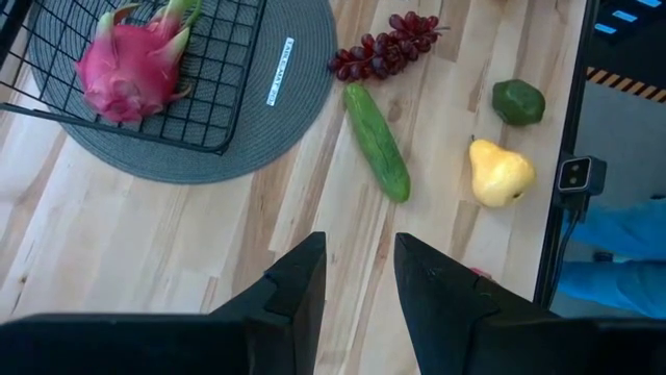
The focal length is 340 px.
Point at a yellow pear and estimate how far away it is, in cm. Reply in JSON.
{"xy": [503, 170], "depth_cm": 39.5}
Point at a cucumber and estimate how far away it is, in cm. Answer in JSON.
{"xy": [376, 140], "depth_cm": 40.9}
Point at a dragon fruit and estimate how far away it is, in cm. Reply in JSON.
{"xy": [128, 64], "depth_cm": 32.8}
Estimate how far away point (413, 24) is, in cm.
42.7
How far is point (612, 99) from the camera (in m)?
1.480
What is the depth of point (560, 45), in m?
0.501
